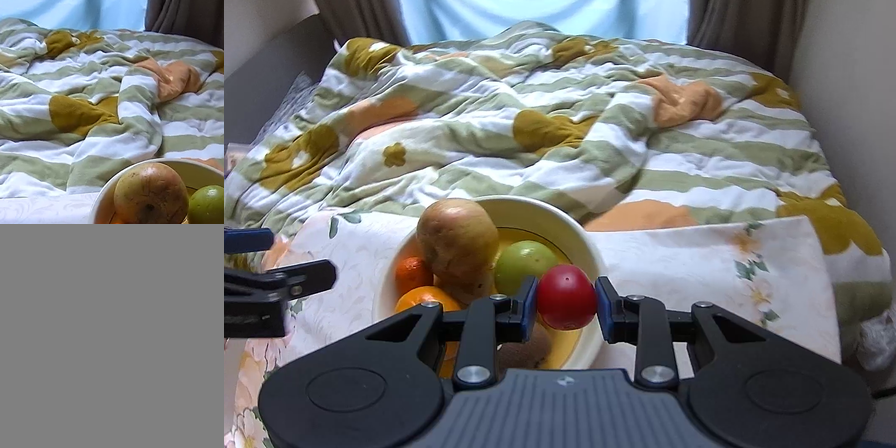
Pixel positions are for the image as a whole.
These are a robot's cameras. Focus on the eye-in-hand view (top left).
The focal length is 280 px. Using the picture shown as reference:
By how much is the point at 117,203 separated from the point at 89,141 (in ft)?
1.100

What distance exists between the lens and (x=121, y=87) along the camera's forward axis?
76.0 centimetres

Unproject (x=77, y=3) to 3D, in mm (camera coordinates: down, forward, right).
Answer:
(-546, 1336, -149)

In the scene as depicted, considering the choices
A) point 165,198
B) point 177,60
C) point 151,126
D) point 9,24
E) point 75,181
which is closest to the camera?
point 165,198

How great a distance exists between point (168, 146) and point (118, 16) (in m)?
0.966

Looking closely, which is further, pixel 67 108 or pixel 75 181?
pixel 67 108

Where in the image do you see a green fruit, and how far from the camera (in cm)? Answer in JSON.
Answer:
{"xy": [211, 206], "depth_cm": 25.2}

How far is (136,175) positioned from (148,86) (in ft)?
1.741

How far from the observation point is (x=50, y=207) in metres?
0.292

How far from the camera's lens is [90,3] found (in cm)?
135.4

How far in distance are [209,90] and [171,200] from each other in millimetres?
705

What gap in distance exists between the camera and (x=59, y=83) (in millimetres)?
836

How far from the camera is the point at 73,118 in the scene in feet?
2.143

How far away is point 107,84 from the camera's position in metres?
0.814

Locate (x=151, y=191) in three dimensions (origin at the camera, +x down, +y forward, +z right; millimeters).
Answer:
(68, 238, 35)

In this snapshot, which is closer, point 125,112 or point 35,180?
point 35,180

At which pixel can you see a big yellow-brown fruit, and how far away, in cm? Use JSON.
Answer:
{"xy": [150, 201], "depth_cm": 23.7}

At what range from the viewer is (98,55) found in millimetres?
964

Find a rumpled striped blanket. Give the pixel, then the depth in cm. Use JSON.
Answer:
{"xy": [31, 106], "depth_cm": 65.3}

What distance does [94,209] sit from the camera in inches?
9.89
